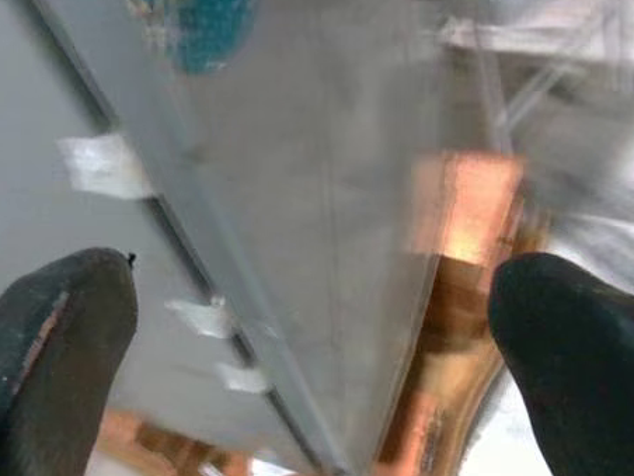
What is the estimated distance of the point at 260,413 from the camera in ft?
1.564

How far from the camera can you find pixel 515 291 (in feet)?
0.325

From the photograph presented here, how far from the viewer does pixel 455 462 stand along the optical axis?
746 millimetres

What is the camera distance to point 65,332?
0.225 feet

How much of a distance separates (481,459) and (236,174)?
64.1 centimetres

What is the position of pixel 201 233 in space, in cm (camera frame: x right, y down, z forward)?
(-5.7, -0.2, 28.1)

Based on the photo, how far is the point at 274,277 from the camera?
1.070 feet

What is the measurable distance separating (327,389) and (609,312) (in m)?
0.380

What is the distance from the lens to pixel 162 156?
243 millimetres

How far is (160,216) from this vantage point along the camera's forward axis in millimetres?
283

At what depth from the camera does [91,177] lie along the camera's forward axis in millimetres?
277

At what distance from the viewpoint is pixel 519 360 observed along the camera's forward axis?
98mm

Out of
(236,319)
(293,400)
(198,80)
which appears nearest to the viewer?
(198,80)

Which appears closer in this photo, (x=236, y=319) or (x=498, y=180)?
(x=236, y=319)

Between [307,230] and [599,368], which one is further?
[307,230]

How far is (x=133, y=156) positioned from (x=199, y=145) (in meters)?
0.035

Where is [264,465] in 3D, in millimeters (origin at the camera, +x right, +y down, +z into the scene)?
(-60, 257, 640)

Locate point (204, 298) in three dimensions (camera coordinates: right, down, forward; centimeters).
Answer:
(-6.7, 3.6, 33.7)

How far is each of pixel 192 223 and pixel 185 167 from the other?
1.59 inches

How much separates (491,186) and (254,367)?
0.529m

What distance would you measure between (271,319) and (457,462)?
1.741 feet

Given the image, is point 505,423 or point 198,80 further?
point 505,423

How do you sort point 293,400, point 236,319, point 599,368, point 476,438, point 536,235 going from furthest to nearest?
point 536,235 > point 476,438 > point 293,400 > point 236,319 > point 599,368
